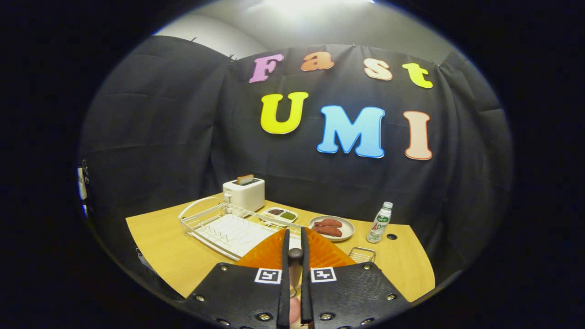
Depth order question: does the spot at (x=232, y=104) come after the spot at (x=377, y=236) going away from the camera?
Yep.

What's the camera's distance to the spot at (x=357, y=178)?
27.6 inches.

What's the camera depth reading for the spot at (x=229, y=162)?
38.3 inches.

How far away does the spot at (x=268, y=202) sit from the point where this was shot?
33.7 inches.

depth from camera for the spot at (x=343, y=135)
28.2 inches.

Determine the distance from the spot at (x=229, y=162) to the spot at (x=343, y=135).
30.3 inches.

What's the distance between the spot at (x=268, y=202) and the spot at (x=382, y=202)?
25.0 inches.

